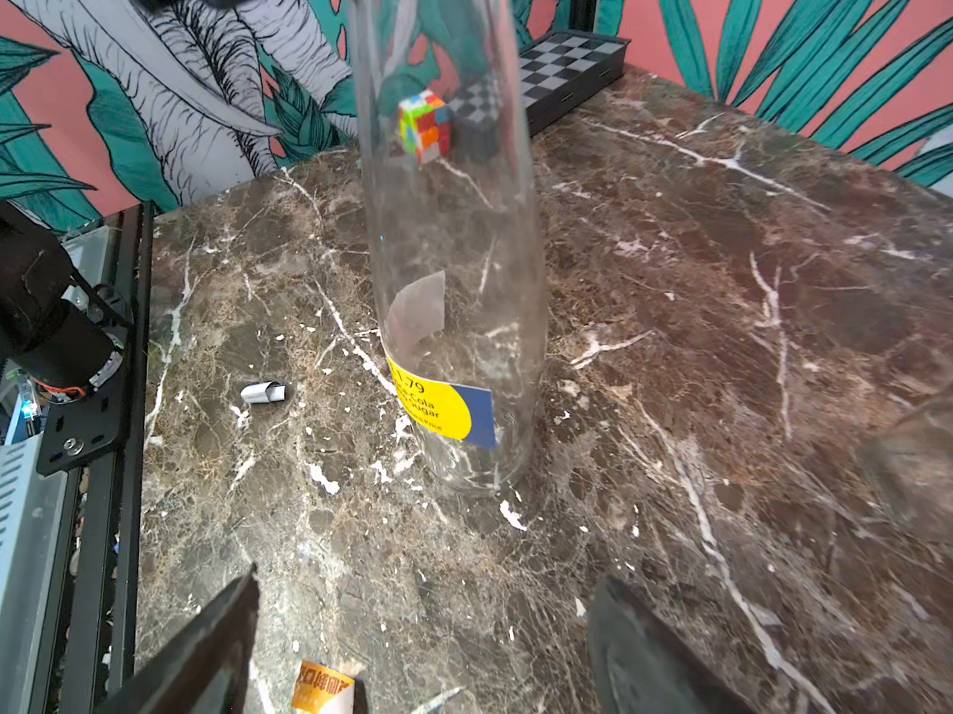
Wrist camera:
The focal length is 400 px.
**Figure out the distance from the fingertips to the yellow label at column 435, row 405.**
Close to 3.9 in.

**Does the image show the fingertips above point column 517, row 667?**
Yes.

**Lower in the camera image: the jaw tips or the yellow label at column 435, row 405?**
The jaw tips are lower in the camera image.

